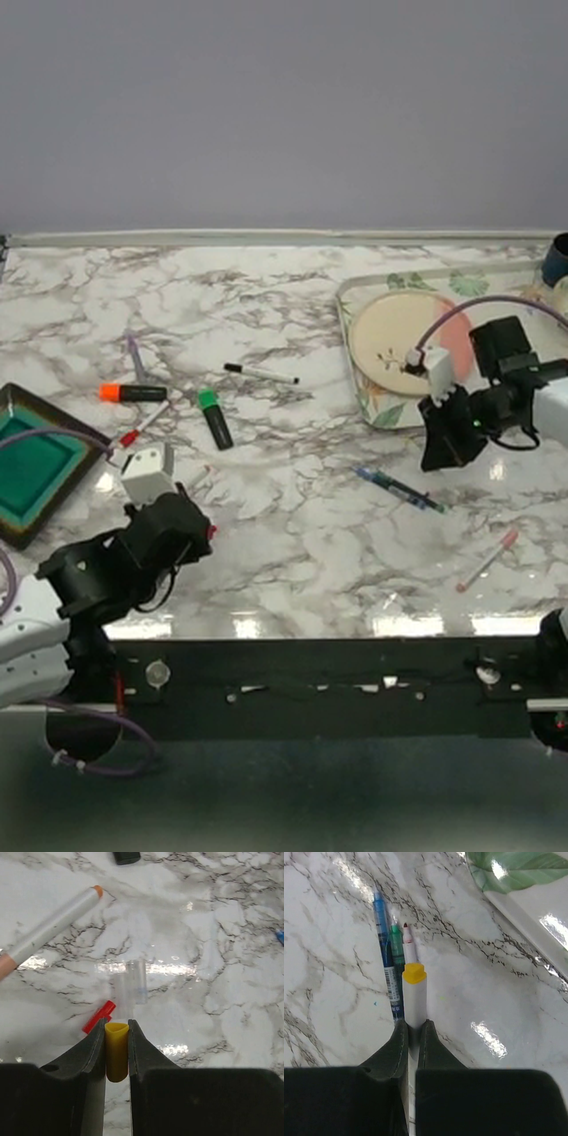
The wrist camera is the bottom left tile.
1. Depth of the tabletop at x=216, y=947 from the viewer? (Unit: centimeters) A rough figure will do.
approx. 25 centimeters
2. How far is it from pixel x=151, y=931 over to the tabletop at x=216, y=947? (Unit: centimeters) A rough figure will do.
approx. 8 centimeters
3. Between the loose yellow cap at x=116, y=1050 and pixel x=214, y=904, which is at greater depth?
pixel x=214, y=904
